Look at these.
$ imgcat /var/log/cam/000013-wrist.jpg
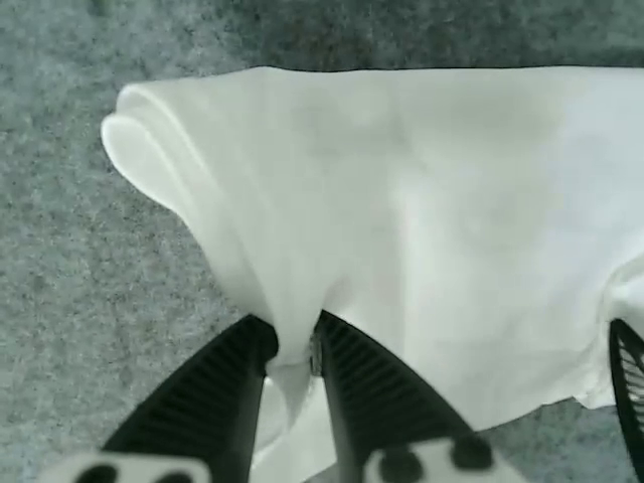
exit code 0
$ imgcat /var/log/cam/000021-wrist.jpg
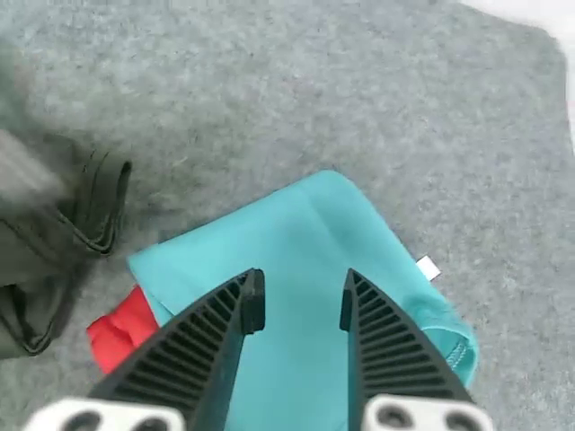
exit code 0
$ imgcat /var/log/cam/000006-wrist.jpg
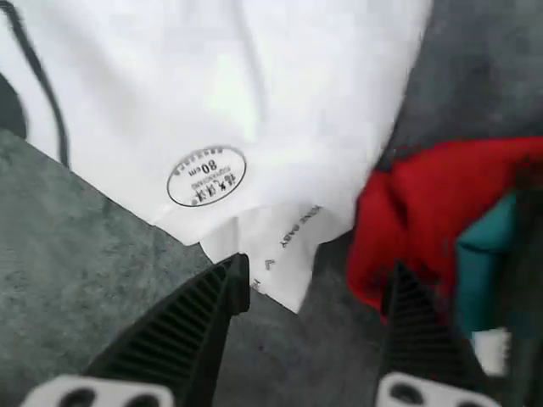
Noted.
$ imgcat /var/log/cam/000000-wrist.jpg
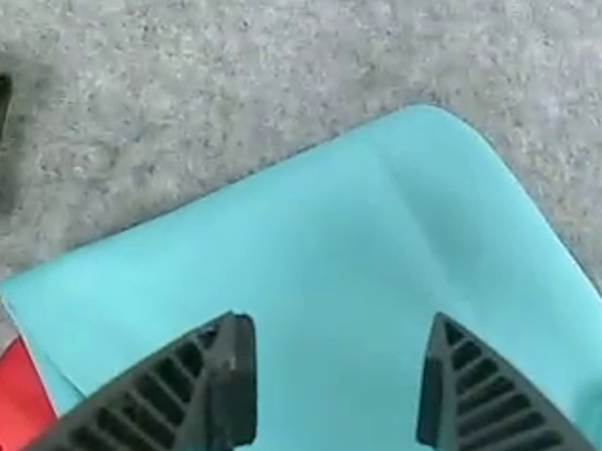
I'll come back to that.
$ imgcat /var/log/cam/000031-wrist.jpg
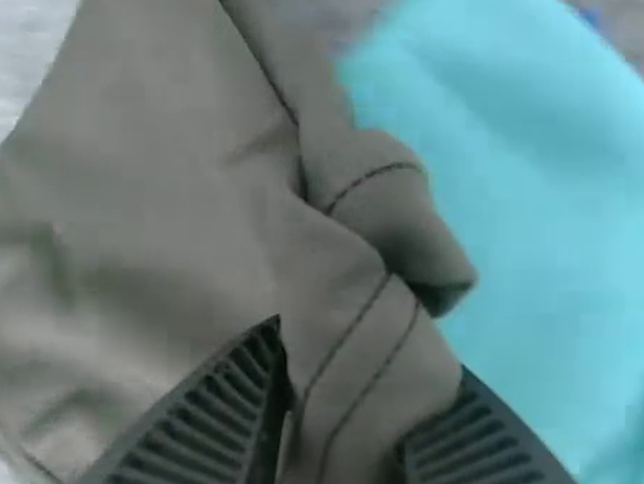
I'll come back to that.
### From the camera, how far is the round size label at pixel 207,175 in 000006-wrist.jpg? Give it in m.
The camera is 0.18 metres from the round size label at pixel 207,175 in 000006-wrist.jpg.

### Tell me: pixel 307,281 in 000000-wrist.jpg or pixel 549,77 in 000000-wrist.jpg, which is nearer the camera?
The nearer one is pixel 307,281 in 000000-wrist.jpg.

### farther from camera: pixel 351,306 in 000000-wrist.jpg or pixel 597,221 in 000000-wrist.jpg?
Pixel 597,221 in 000000-wrist.jpg.

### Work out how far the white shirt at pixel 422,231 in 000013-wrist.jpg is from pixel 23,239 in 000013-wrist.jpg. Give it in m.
My estimate is 0.15 metres.

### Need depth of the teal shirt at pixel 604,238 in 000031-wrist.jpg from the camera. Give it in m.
Maybe 0.16 metres.

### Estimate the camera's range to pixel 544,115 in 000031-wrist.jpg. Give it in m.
Maybe 0.16 metres.

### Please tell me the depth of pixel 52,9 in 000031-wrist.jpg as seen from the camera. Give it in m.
The camera is 0.23 metres from pixel 52,9 in 000031-wrist.jpg.

